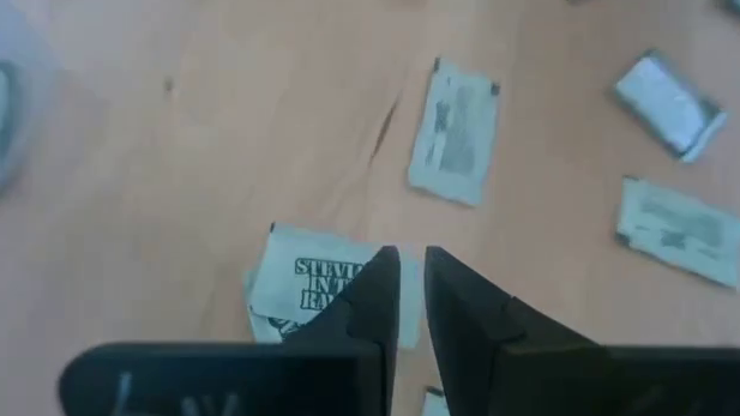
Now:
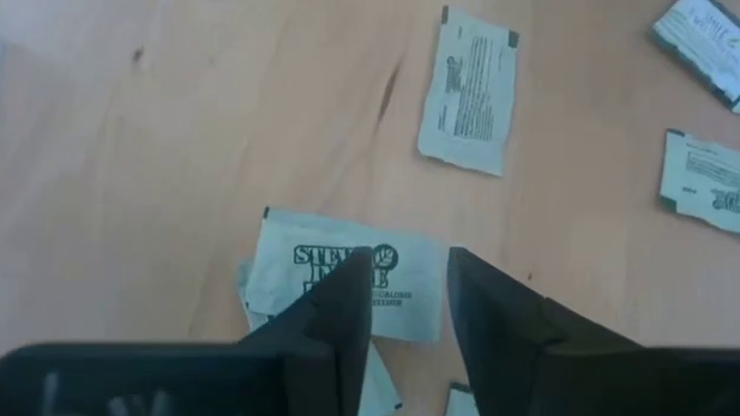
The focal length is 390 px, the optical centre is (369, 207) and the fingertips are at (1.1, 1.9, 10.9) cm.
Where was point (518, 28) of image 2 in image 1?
[500, 81]
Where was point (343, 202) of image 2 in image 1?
[340, 222]
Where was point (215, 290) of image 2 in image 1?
[222, 295]
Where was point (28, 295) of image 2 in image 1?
[56, 294]
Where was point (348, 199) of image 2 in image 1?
[344, 220]
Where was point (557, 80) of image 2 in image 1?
[531, 127]
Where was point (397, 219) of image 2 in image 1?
[386, 239]
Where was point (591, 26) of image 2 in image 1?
[562, 83]
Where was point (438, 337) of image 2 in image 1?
[415, 345]
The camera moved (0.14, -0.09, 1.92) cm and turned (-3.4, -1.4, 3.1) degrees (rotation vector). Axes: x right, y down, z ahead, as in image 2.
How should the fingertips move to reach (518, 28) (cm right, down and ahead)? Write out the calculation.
In image 1: (500, 81)
Lens distortion: small
Without the rotation = (500, 81) rotated by (3.4, 1.4, -3.1) degrees = (506, 46)
Parallax in y = 46 - 28 = 18 px
Pixels from centre = 46 - 207 = -161 px
Depth = (focal length * move down - pixels from centre * move ahead) / parallax = (390 * (-0.09) - (-161) * 1.92) / 18 = (-35.1 - (-309.12)) / 18 = 274.02 / 18 = 15.2 cm
Right of the camera = (x - centre x) * depth / focal length = (518 - 369) * 15.2 / 390 = 5.8 cm
Down from the camera = (y - centre y) * depth / focal length = (28 - 207) * 15.2 / 390 = -7.0 cm
From the fingertips = (right, down, depth) - fingertips = (5.8, -7.0, 15.2) - (1.1, 1.9, 10.9) = (4.7, -8.9, 4.3) cm
Between the fingers? no
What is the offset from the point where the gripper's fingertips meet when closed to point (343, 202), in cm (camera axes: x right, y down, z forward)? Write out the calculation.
In image 1: (340, 222)
Lens distortion: small
Without the rotation = (340, 222) rotated by (3.4, 1.4, -3.1) degrees = (350, 200)
Parallax in x = 350 - 343 = 7 px, too small to triangulate
Depth ≈ 13.1 cm
Right of the camera = (x - centre x) * depth / focal length = (343 - 369) * 13.1 / 390 = -0.9 cm
Down from the camera = (y - centre y) * depth / focal length = (202 - 207) * 13.1 / 390 = -0.2 cm
From the fingertips = (right, down, depth) - fingertips = (-0.9, -0.2, 13.1) - (1.1, 1.9, 10.9) = (-2.0, -2.1, 2.2) cm
Between the fingers? no
